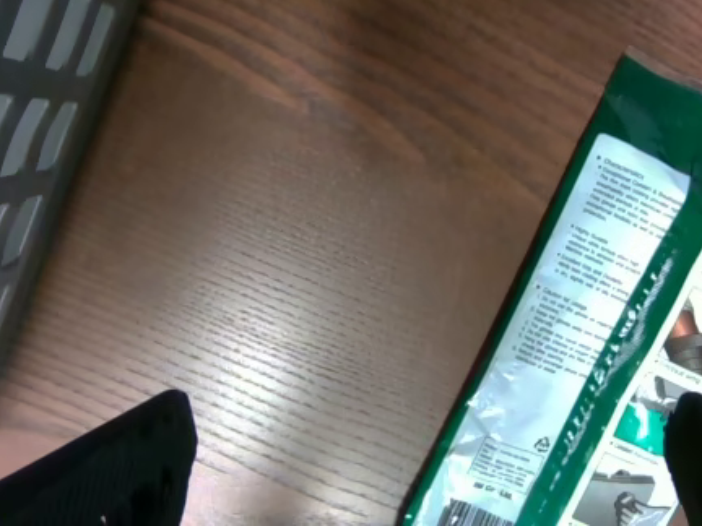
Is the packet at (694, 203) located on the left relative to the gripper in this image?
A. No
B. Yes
A

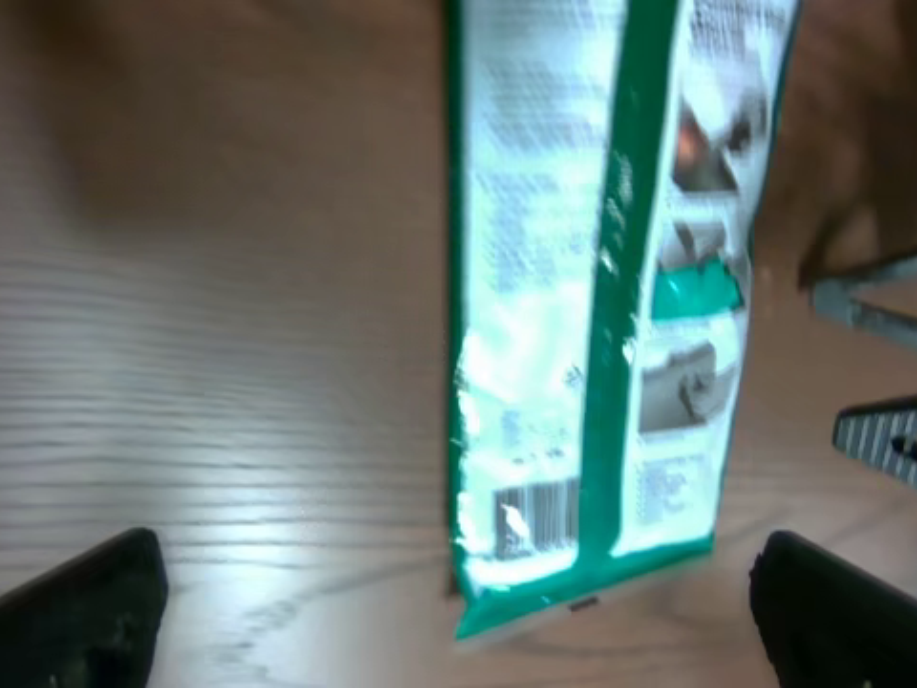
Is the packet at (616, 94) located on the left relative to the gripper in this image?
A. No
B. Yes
A

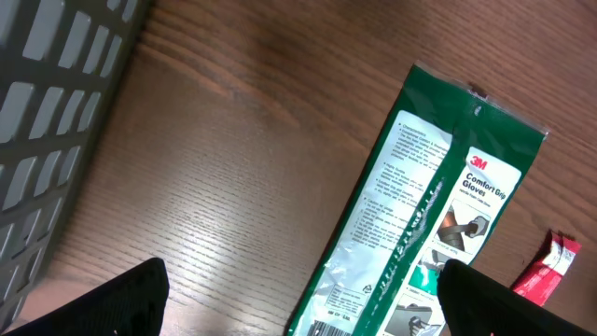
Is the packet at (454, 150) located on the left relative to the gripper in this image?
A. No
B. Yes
A

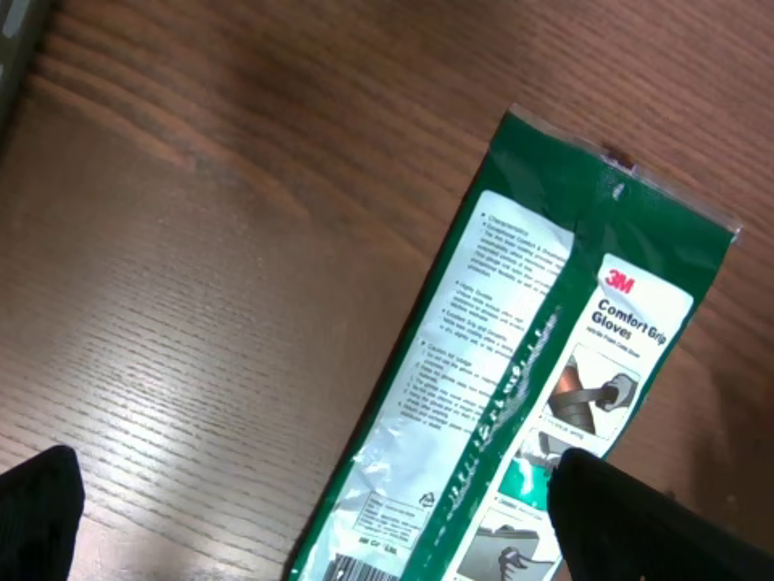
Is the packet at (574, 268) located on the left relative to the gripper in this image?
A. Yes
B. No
B

